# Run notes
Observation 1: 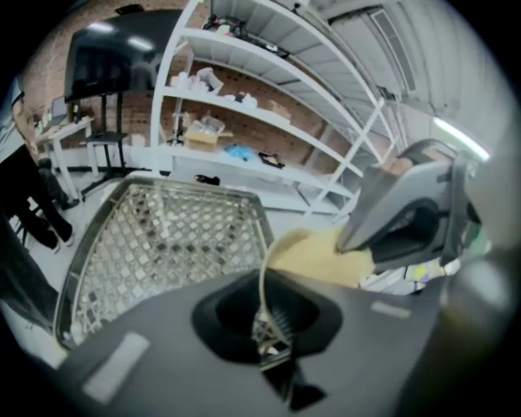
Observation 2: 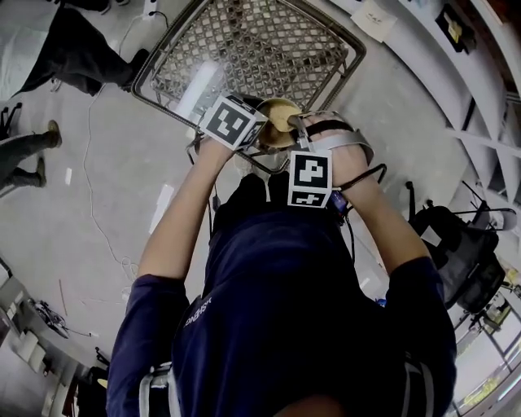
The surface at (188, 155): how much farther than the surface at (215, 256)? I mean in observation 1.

I'd say 48.1 centimeters.

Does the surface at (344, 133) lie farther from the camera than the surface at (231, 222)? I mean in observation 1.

yes

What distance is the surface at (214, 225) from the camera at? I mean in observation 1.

Looks like 38.0 centimeters.

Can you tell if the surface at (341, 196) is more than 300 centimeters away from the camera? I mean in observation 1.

no

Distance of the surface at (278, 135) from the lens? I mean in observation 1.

About 145.0 centimeters from the camera.

